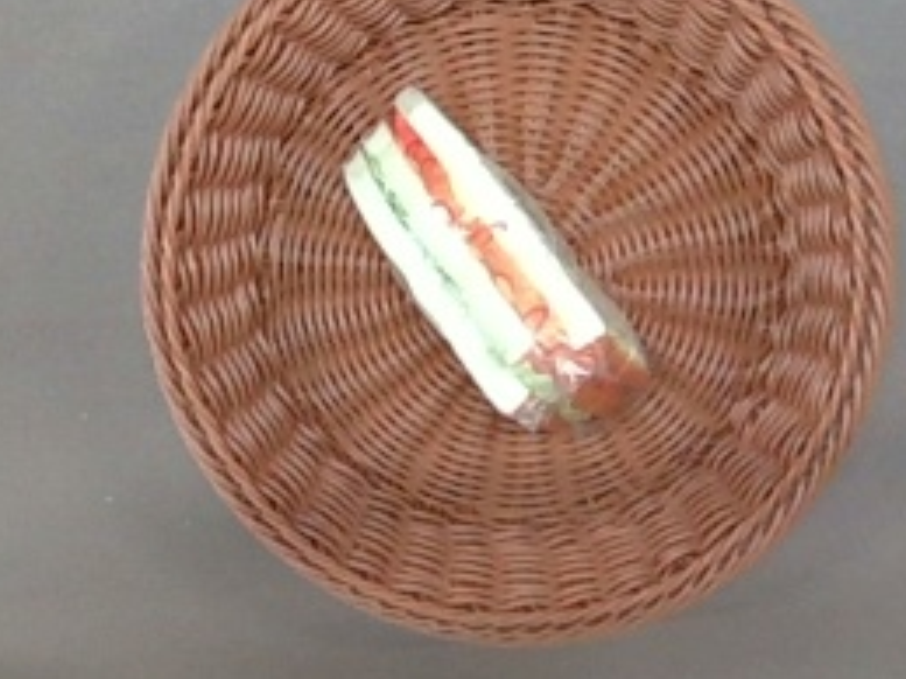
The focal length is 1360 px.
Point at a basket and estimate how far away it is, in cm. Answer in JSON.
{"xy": [599, 43], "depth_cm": 54.5}
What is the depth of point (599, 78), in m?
0.547
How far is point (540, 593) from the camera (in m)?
0.573
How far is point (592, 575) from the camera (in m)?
0.576
